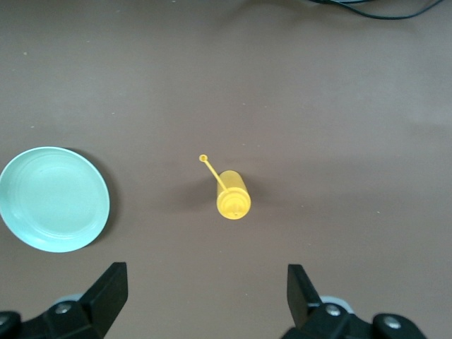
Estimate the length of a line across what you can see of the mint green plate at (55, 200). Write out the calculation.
Actual size: about 19.8 cm
Edge pixels: (54, 147), (54, 251)
Size in the image = 251 - 147 = 104 px
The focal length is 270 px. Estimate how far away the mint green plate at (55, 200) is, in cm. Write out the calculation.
Depth = focal length * actual size / size in the image = 270 * 19.8 / 104 = 51.4 cm
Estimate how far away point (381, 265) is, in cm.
56.3
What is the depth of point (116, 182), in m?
0.515
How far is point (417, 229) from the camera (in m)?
0.552
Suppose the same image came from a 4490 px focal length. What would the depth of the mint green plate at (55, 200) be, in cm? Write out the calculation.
Depth = focal length * actual size / size in the image = 4490 * 19.8 / 104 = 854.8 cm
